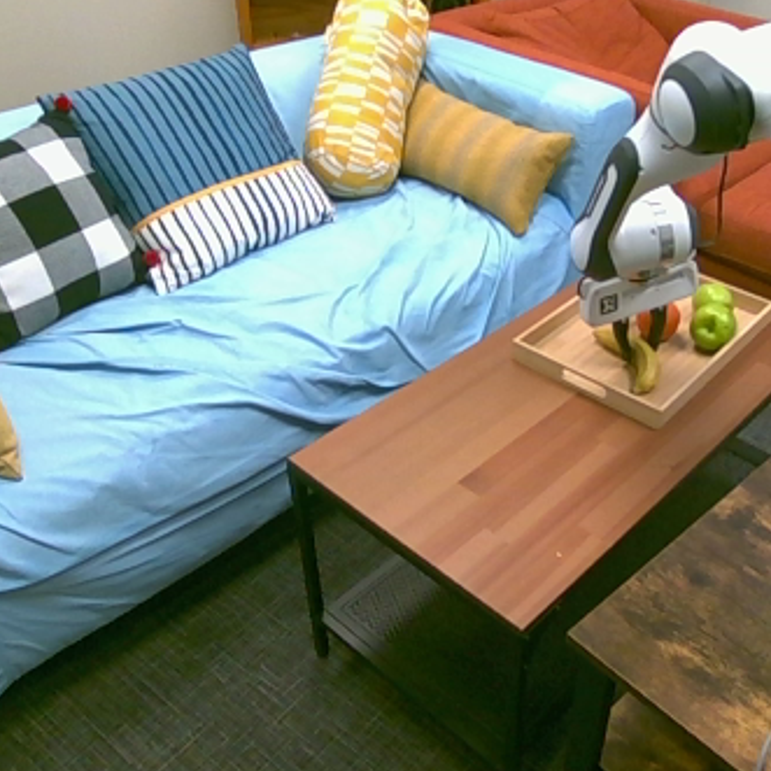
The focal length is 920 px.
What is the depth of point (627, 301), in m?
1.451
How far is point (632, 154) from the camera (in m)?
1.131
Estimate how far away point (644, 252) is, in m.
1.271
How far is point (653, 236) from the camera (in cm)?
126.9
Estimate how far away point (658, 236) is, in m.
1.271
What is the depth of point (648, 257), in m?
1.277
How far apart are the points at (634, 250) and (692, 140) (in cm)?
21.9
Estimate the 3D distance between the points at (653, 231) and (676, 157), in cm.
18.0
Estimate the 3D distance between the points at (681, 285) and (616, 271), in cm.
24.4
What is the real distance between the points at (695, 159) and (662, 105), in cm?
7.4
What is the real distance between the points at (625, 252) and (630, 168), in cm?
15.2
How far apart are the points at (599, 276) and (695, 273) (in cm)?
25.7
